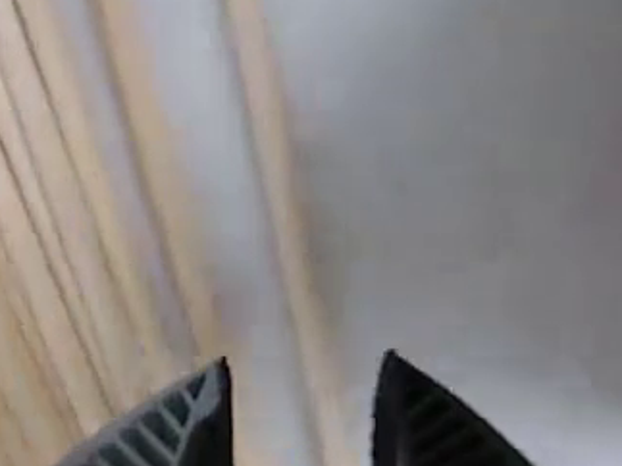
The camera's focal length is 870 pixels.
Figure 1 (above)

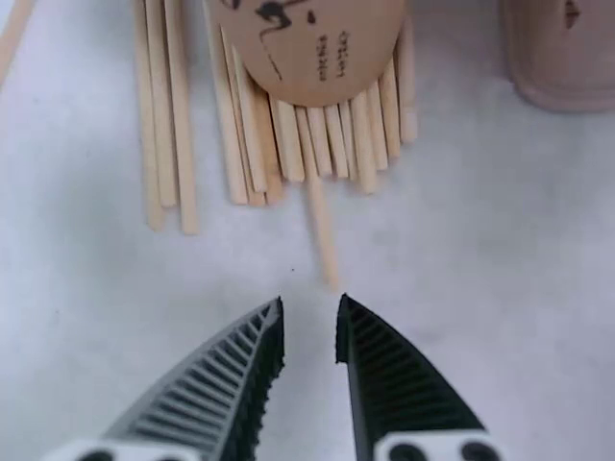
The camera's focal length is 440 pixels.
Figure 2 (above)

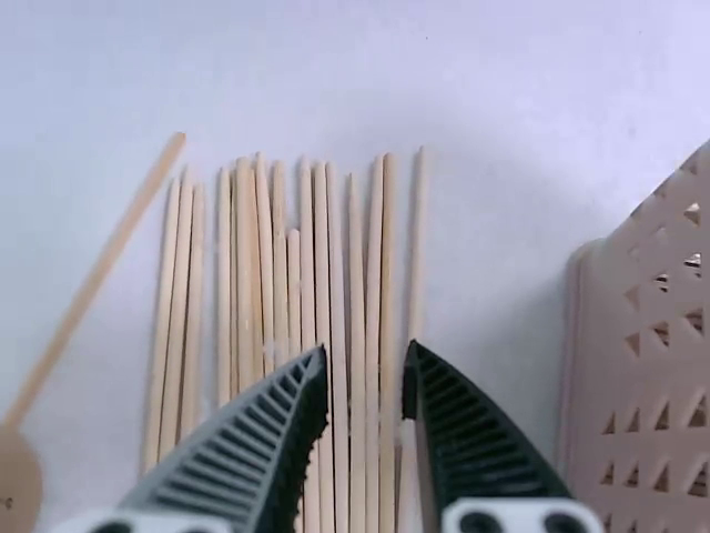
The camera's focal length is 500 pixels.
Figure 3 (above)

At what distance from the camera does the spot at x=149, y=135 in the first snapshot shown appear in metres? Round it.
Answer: 0.15 meters
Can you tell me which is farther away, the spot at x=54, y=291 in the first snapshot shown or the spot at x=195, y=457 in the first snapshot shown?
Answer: The spot at x=54, y=291 in the first snapshot shown
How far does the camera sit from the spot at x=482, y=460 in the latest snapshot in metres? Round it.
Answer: 0.09 meters
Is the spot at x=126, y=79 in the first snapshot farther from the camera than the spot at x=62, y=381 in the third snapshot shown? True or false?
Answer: False
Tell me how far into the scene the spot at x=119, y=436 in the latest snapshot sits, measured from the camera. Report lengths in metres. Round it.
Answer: 0.20 meters
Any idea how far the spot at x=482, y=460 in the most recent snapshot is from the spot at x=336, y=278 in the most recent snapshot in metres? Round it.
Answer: 0.13 meters
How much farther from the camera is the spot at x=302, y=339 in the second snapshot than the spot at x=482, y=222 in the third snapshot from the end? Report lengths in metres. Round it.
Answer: 0.04 meters
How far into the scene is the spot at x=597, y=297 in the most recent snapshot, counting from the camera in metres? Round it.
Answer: 0.20 meters
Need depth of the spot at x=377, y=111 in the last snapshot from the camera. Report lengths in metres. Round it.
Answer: 0.24 meters
